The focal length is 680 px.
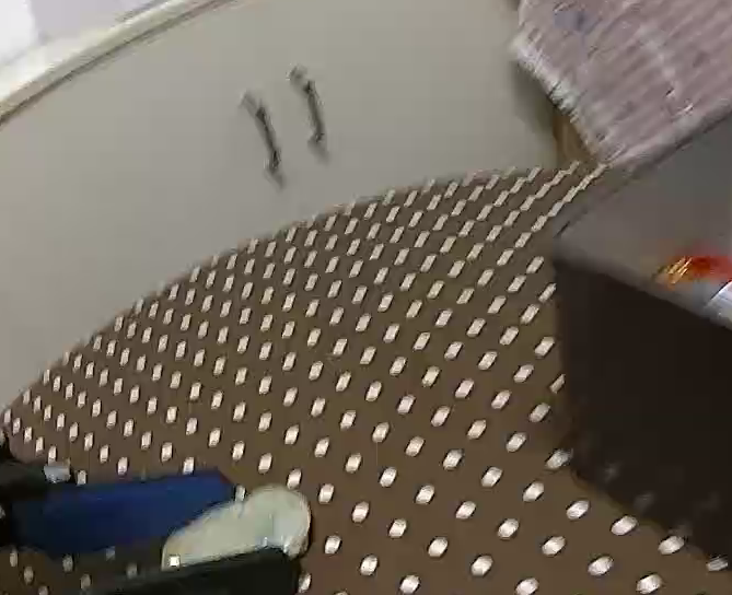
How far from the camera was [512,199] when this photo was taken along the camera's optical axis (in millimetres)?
264

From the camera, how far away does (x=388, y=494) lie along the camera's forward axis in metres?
0.165

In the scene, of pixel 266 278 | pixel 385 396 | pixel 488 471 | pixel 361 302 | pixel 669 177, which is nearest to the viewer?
pixel 669 177

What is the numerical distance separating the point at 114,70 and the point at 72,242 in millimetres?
177

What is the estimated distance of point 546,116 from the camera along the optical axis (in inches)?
43.42

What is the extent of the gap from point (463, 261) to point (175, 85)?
56.1cm

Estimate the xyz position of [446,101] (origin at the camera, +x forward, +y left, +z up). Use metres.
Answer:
(0.952, -0.102, 0.286)

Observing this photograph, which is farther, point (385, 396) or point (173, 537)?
point (385, 396)

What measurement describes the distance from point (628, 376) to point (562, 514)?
4.7 cm

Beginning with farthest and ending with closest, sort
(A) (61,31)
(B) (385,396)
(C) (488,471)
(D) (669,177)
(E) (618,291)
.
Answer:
(A) (61,31) > (B) (385,396) > (C) (488,471) > (D) (669,177) > (E) (618,291)

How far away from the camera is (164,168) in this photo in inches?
28.13

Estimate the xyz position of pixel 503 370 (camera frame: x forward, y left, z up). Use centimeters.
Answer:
(19.0, -3.9, -2.1)

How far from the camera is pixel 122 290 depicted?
0.722 metres

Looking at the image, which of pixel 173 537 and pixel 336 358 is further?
pixel 336 358

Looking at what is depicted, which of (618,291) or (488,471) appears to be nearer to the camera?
(618,291)

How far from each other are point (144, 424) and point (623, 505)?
15.3cm

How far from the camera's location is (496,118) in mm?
1034

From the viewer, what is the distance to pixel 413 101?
915 mm

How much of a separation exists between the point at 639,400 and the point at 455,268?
0.406 ft

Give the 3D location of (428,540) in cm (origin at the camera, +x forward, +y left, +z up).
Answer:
(15.2, -1.4, -5.7)

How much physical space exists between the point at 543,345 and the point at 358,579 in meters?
0.089

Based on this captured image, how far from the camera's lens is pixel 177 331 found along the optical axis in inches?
9.89

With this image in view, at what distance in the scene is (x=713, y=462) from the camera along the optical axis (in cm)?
11.0
